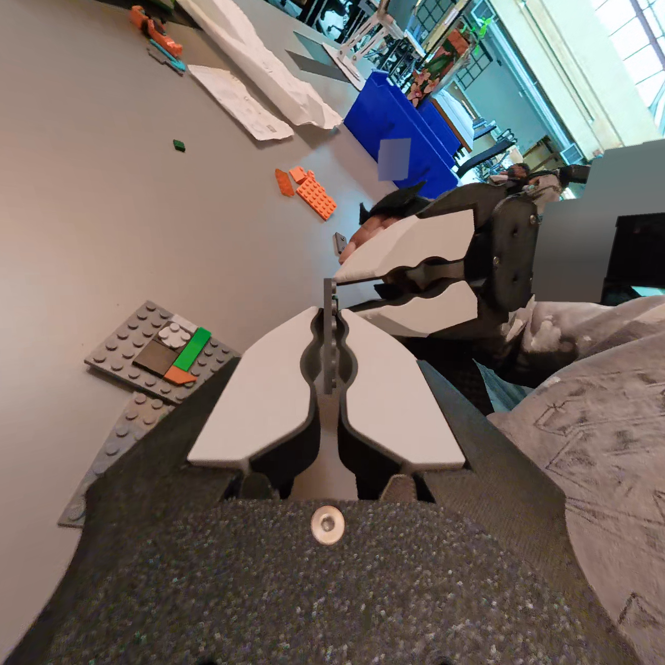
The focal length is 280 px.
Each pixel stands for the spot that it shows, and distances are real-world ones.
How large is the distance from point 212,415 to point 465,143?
98.12 inches

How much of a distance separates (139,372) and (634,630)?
280 millimetres

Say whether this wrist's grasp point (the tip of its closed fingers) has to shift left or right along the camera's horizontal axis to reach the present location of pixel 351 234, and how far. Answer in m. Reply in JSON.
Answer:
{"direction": "right", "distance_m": 0.026}

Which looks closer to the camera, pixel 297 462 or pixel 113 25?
pixel 297 462

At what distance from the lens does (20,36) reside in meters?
0.191

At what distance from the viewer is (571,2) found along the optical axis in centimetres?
401.9

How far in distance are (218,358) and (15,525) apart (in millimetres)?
100

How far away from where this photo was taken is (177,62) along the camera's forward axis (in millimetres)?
290

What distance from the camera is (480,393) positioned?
0.357 meters

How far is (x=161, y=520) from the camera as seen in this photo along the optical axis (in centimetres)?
5.3

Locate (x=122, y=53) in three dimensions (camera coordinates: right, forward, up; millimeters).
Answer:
(-187, 248, 248)

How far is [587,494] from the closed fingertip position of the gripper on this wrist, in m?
0.213

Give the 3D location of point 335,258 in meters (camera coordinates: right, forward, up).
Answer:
(0.003, 0.321, 0.085)

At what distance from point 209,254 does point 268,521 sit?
205 mm

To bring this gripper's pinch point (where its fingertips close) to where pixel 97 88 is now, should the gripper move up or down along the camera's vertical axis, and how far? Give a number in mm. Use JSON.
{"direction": "up", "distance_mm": 178}

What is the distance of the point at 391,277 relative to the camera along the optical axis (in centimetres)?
20.5

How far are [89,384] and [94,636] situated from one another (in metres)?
0.128

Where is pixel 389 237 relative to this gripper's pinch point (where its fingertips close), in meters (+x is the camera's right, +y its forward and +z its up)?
(0.030, 0.000, 0.040)

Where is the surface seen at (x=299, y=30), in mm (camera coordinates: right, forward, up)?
(-86, 718, 776)

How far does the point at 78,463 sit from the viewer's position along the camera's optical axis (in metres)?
0.119

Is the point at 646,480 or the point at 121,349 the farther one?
the point at 646,480

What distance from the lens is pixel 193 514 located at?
5.4cm

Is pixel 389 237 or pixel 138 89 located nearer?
pixel 389 237

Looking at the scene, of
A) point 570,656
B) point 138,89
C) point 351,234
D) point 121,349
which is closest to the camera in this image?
point 570,656

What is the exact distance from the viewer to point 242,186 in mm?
272

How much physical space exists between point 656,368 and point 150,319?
1.196ft

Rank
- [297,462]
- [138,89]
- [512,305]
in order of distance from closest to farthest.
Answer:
[297,462]
[512,305]
[138,89]
